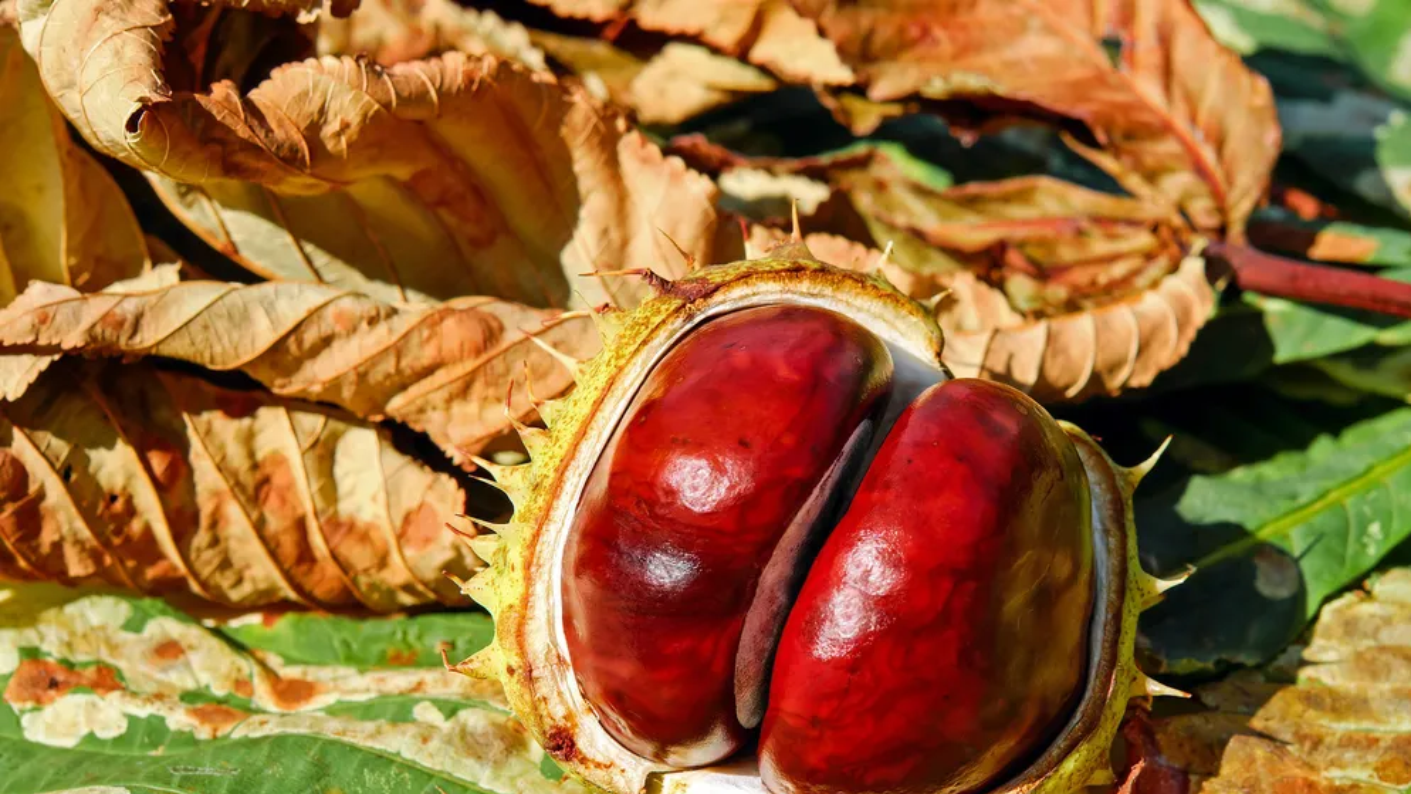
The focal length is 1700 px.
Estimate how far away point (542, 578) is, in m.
0.128
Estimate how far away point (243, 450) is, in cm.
15.1
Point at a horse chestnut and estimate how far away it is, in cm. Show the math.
Location: (814, 580)
Endpoints: (520, 428), (1112, 736)
Span in pixels = √((1112 - 520)² + (736 - 428)²) = 667 px
Real span ≈ 4.8 cm
Depth = focal length × real span / span in pixels = 1700 × 4.8 / 667 = 12.2 cm
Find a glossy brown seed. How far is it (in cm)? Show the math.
Location: (709, 520)
Endpoints: (618, 739), (804, 307)
Span in pixels = √((804 - 618)² + (739 - 307)²) = 470 px
Real span ≈ 3.3 cm
Depth = focal length × real span / span in pixels = 1700 × 3.3 / 470 = 11.9 cm
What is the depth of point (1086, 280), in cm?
16.9
